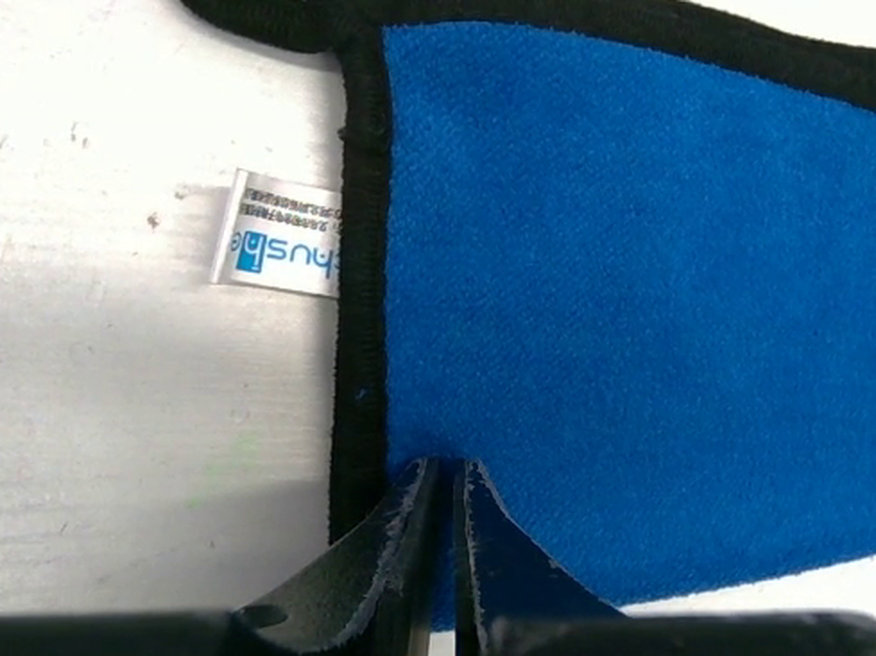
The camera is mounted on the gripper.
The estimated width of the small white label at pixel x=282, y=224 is 2cm.
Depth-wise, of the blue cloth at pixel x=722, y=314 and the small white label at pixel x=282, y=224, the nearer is the small white label.
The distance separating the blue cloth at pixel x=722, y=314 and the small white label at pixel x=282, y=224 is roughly 11cm.
